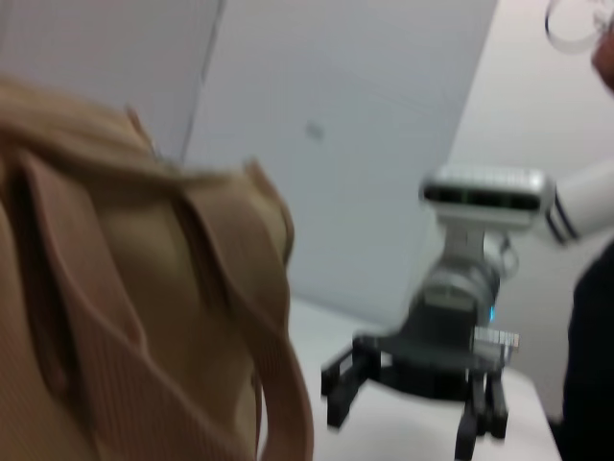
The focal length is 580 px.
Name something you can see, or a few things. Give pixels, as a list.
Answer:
- bag (116, 327)

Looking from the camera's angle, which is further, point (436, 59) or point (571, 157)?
point (571, 157)

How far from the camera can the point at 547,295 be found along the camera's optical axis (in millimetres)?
1841

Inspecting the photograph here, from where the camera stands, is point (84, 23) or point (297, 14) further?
point (297, 14)

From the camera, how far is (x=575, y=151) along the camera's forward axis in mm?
1779

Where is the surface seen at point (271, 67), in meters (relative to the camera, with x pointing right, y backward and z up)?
(-0.047, -0.961, 0.271)

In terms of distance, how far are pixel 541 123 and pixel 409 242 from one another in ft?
3.318

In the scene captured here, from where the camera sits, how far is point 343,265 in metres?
1.009

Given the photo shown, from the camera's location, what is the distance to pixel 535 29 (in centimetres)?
174.4

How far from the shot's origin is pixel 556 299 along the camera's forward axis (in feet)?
6.036

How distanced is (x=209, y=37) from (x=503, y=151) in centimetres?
118.6

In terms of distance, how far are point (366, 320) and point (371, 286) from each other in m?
0.060

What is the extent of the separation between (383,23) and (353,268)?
1.324ft

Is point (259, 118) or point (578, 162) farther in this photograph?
point (578, 162)

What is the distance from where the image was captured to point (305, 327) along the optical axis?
87.0 cm

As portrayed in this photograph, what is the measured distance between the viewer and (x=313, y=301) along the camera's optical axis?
1026 millimetres

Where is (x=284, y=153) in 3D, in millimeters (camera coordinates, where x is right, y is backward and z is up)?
(-27, -990, 136)

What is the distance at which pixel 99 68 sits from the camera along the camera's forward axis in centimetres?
67.0
